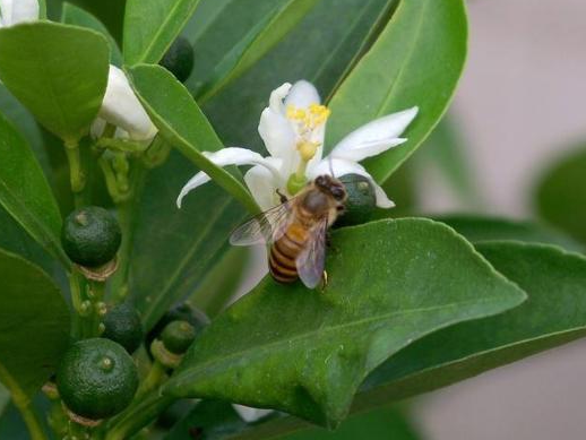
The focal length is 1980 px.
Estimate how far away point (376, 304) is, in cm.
18.4
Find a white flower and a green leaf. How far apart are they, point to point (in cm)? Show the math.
White flower: at (306, 146), depth ≈ 20.4 cm
Green leaf: at (343, 321), depth ≈ 18.7 cm
Gap in the image plane ≈ 1.8 cm
Depth gap = 20.4 - 18.7 = 1.7 cm
Total distance = √(gap in the image plane² + depth gap²) = √(1.8² + 1.7²) = 2.5 cm
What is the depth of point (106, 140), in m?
0.205
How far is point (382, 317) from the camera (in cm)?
18.2
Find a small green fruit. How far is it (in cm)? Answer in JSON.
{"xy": [96, 378], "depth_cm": 19.4}
